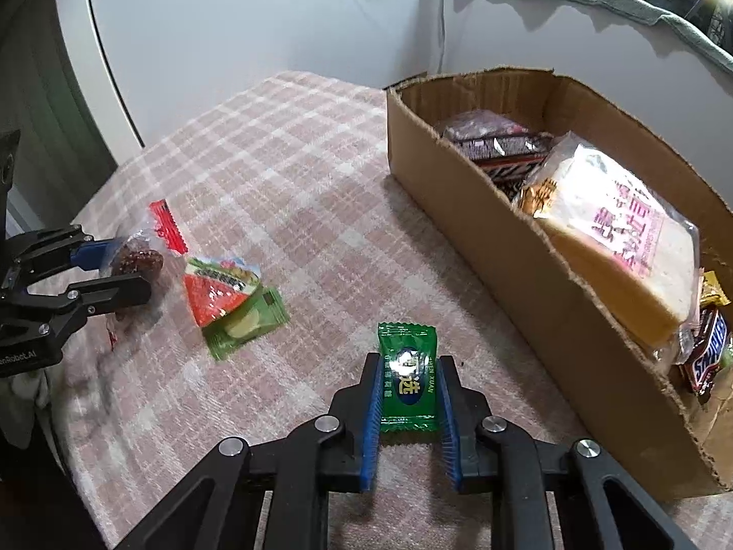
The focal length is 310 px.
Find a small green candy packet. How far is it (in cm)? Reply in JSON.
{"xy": [408, 345], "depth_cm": 12.6}
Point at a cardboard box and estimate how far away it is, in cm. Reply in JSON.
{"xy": [631, 407], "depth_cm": 8.3}
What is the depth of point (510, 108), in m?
0.213
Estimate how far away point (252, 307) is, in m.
0.148
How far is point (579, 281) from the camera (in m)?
0.088
